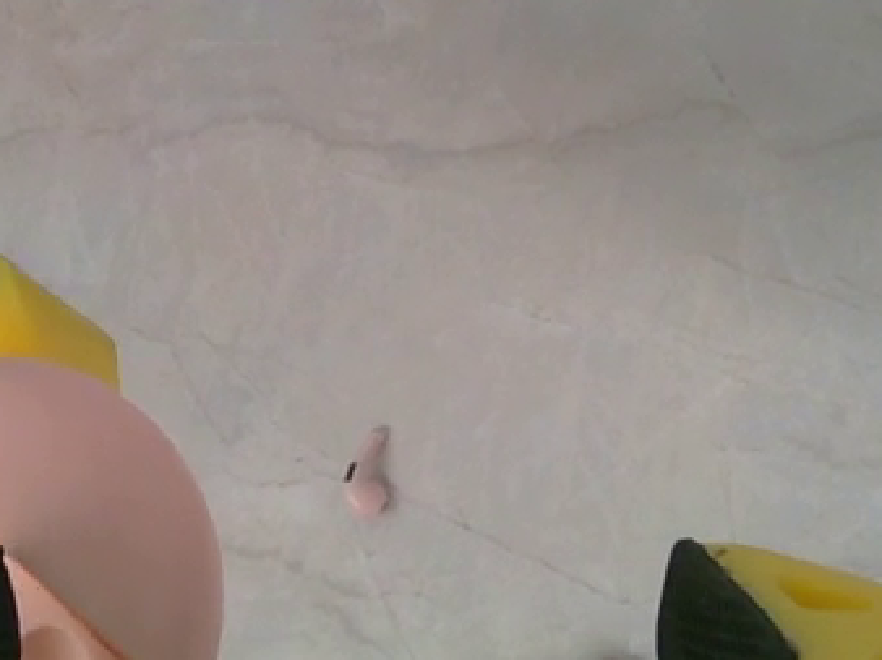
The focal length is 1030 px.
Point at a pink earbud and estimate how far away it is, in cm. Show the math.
Location: (364, 483)
Endpoints: (367, 434), (367, 517)
Apparent size = 517 − 434 = 83 px
True size ≈ 3.1 cm
Depth = focal length × true size ÷ apparent size = 1030 × 3.1 ÷ 83 = 38.5 cm
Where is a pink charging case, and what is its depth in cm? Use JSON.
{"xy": [32, 457], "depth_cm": 10.4}
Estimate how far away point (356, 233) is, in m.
0.44
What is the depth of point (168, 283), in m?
0.48
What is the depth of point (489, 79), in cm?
44.2
